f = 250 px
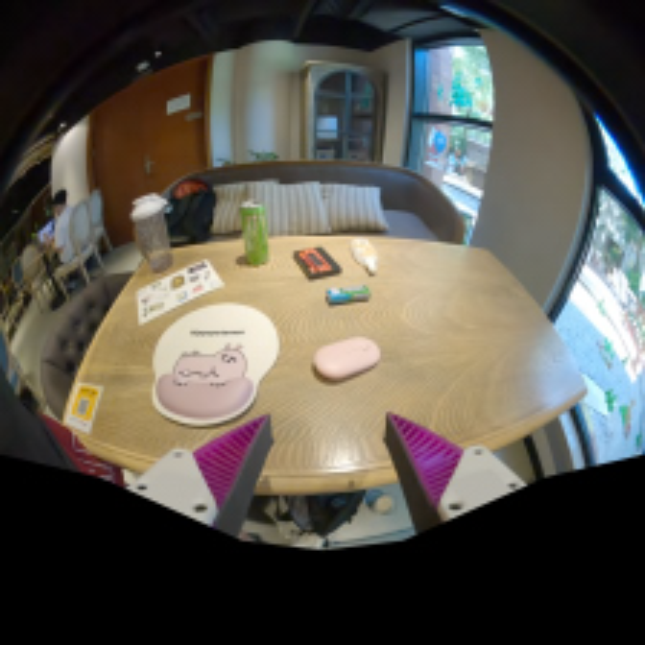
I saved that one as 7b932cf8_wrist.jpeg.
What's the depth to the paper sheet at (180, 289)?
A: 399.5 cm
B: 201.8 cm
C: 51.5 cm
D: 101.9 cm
C
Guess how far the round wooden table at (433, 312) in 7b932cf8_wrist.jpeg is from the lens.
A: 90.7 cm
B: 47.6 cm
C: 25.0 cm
B
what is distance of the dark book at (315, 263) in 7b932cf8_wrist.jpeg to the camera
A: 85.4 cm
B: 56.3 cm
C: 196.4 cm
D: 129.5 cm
B
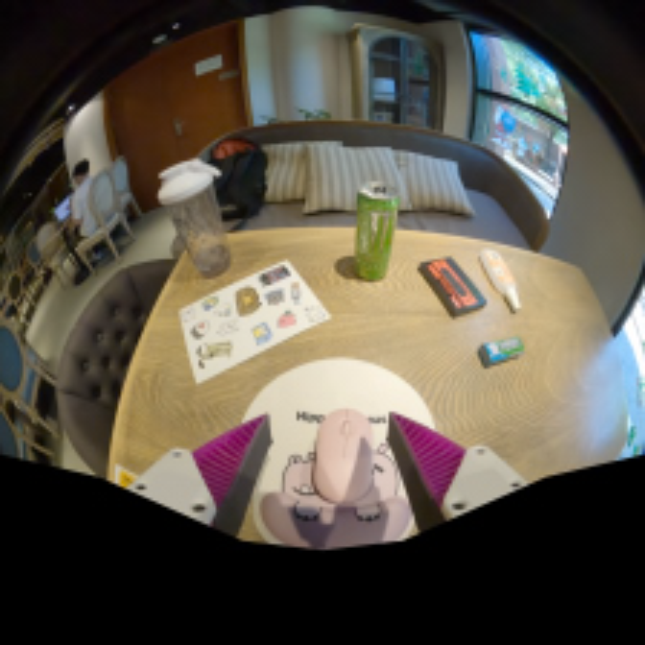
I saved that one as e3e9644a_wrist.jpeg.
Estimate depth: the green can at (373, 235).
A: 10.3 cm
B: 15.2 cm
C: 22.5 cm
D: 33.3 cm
D
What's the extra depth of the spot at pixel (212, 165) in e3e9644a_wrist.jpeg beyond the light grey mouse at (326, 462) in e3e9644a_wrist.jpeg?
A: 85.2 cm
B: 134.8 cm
A
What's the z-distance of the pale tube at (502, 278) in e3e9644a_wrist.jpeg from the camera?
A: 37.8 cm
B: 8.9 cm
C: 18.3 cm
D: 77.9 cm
A
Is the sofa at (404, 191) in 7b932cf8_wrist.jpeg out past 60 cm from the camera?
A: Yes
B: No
A
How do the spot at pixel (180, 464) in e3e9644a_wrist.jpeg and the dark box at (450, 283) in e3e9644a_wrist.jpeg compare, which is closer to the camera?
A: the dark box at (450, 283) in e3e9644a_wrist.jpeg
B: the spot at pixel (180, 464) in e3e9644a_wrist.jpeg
B
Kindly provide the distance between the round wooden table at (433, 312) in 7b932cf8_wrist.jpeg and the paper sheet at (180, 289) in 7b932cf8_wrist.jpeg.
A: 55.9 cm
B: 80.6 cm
A
